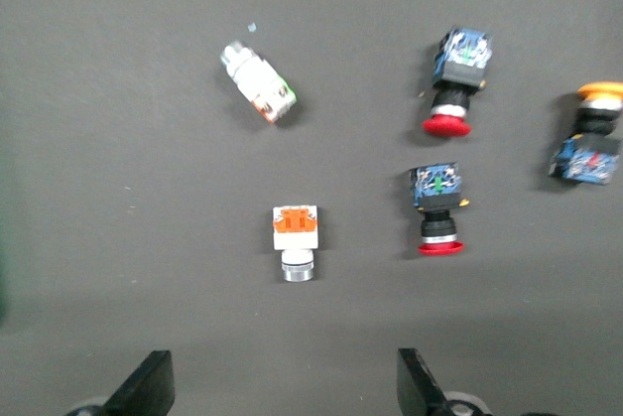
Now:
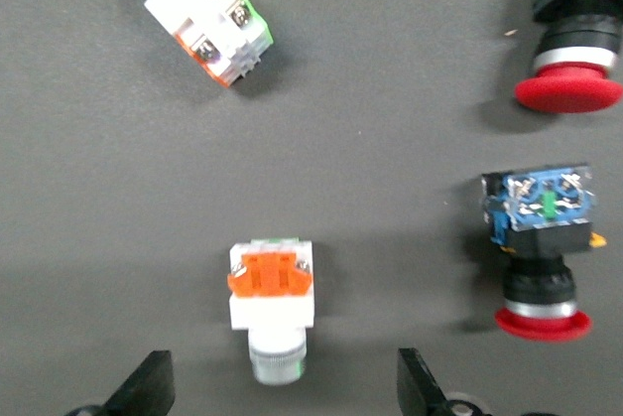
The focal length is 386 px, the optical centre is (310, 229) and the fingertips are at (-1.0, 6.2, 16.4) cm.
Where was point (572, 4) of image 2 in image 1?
[445, 84]
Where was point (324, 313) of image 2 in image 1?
[324, 247]
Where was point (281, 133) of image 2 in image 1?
[299, 147]
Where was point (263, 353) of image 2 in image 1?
[290, 264]
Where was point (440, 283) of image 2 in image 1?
[388, 230]
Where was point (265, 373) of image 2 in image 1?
[290, 276]
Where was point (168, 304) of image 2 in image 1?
[235, 242]
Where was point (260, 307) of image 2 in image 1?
[290, 237]
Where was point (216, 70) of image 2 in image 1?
[270, 117]
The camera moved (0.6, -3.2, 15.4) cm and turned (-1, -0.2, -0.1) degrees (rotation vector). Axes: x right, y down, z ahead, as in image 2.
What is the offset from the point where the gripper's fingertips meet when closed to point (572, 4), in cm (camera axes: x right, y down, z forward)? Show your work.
Match in image 1: (445, 84)
Lens distortion: small
Corrected for the turn = (445, 84) rotated by (1, 0.2, 0.1) degrees = (448, 76)
Shift in x = 448 - 572 = -124 px
Pixels from centre = 448 - 310 = 138 px
Depth = (focal length × move right - pixels from centre × move ahead) / shift = (386 × 0.6 - 138 × 15.4) / (-124) = (231.6 - 2125.2) / (-124) = -1893.6 / (-124) = 15.3 cm
Right of the camera = (x - centre x) × depth / focal length = (572 - 310) × 15.3 / 386 = 10.4 cm
Down from the camera = (y - centre y) × depth / focal length = (4 - 229) × 15.3 / 386 = -8.9 cm
Offset = (right, down, depth) - fingertips = (10.4, -8.9, 15.3) - (-1.0, 6.2, 16.4) = (11.4, -15.1, -1.1) cm
Would the fingertips close on that exact spot? no
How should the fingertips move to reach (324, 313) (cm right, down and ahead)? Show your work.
Match in image 1: (324, 247)
Lens distortion: small
Corrected for the turn = (324, 247) rotated by (1, 0.2, 0.1) degrees = (325, 240)
Shift in y = 240 - 313 = -73 px
Pixels from centre = 240 - 229 = 11 px
Depth = (focal length × move down - pixels from centre × move ahead) / shift = (386 × (-3.2) - 11 × 15.4) / (-73) = (-1235.2 - 169.4) / (-73) = -1404.6 / (-73) = 19.2 cm
Right of the camera = (x - centre x) × depth / focal length = (324 - 310) × 19.2 / 386 = 0.7 cm
Down from the camera = (y - centre y) × depth / focal length = (313 - 229) × 19.2 / 386 = 4.2 cm
Offset = (right, down, depth) - fingertips = (0.7, 4.2, 19.2) - (-1.0, 6.2, 16.4) = (1.7, -2.0, 2.8) cm
Would the fingertips close on that exact spot? no
